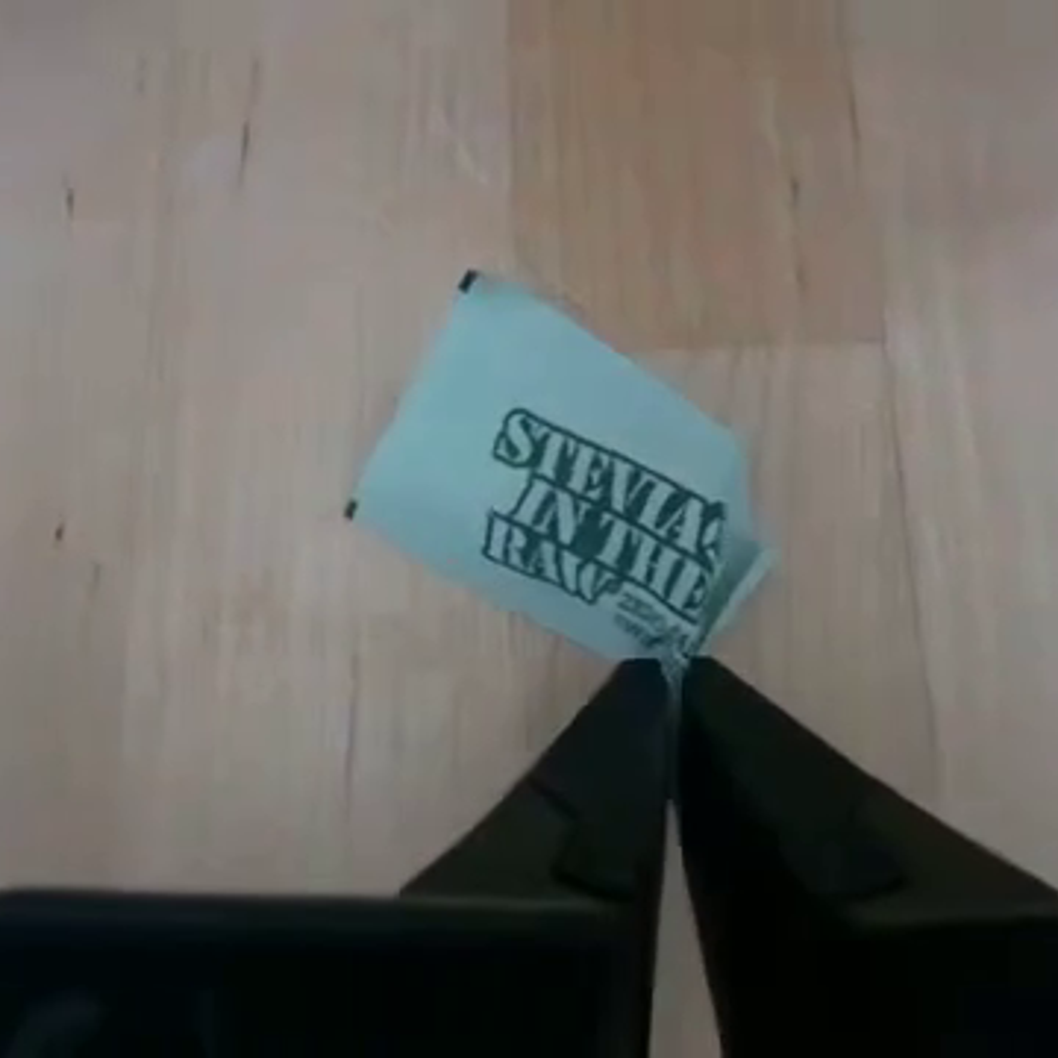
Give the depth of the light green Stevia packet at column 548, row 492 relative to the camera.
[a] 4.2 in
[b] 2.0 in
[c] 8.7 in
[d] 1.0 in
a

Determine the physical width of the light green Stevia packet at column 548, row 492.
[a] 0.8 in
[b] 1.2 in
b

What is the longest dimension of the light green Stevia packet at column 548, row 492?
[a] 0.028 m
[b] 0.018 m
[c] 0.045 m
c

